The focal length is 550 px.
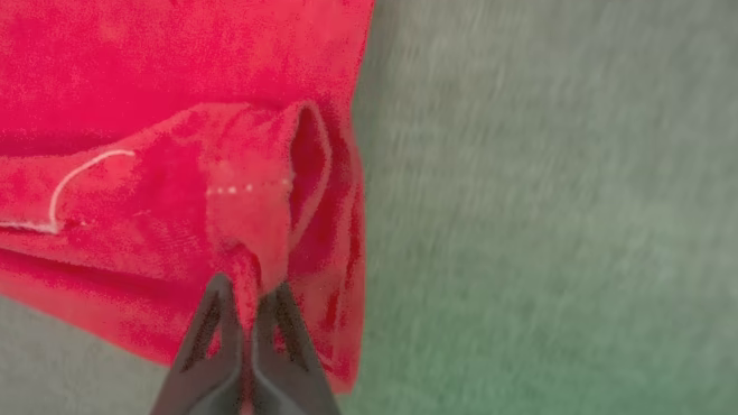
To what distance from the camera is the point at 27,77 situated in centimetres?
12.2

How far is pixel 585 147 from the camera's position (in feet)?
0.341

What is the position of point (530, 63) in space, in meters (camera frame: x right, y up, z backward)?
(0.028, 0.025, -0.105)

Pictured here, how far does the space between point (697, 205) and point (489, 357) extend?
1.63 inches

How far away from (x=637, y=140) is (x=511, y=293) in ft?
0.107

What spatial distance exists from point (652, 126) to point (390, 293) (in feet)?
0.171

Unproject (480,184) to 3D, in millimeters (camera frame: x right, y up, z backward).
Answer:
(19, 4, -107)

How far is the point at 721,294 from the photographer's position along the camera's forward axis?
10.1cm

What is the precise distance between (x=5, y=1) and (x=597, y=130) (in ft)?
0.444

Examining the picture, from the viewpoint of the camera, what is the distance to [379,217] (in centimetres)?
11.0

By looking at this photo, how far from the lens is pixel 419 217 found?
0.109 meters

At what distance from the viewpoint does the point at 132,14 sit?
11.5 centimetres

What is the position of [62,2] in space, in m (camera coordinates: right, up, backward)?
(-0.072, 0.049, -0.118)

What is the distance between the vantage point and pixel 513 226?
106 millimetres

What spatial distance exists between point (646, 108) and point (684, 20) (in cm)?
1.5

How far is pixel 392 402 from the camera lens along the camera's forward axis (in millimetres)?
111

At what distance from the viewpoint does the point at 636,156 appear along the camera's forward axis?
10.3 centimetres

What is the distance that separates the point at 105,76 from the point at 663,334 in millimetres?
119
